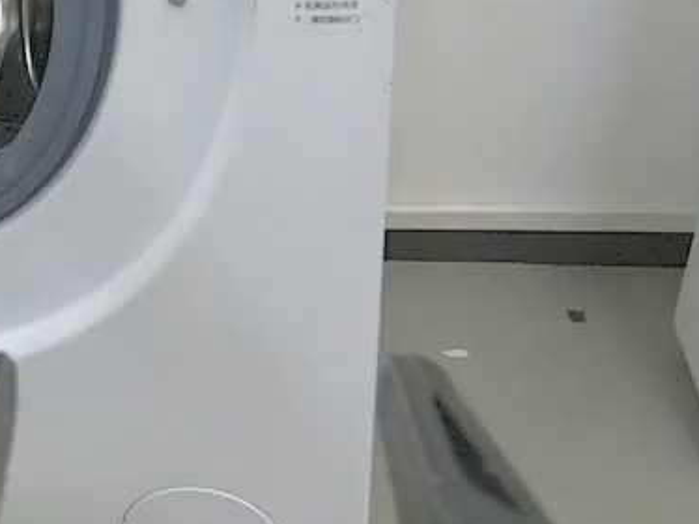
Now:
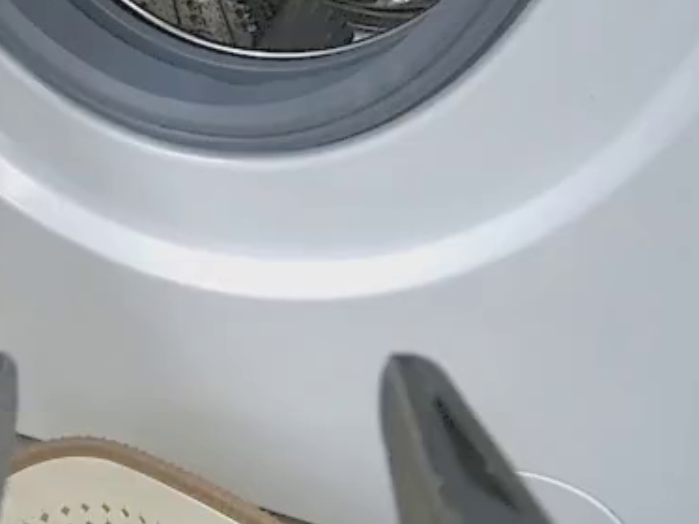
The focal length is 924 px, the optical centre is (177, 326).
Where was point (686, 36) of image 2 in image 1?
[208, 123]
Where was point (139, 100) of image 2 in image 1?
out of view
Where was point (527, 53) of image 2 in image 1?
[104, 145]
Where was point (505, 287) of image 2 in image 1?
[130, 331]
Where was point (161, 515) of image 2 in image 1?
out of view
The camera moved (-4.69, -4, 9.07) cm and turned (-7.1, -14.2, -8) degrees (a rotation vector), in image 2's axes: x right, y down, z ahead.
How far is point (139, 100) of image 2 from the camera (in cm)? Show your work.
Same point in image 1: out of view, so can't triangulate
Depth by eye ~ 50.0 cm
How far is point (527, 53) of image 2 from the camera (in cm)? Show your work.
Same point in image 1: (104, 145)
Lens distortion: small
Corrected for the turn = (104, 145) rotated by (7.1, 14.2, 8) degrees = (371, 26)
Shift in x = 371 - 527 = -156 px
Pixels from centre = 371 - 177 = 194 px
Depth = (focal length * move right - pixels from centre * move ahead) / shift = (924 * (-4.69) - 194 * 9.07) / (-156) = (-4333.56 - 1759.58) / (-156) = -6093.14 / (-156) = 39.1 cm
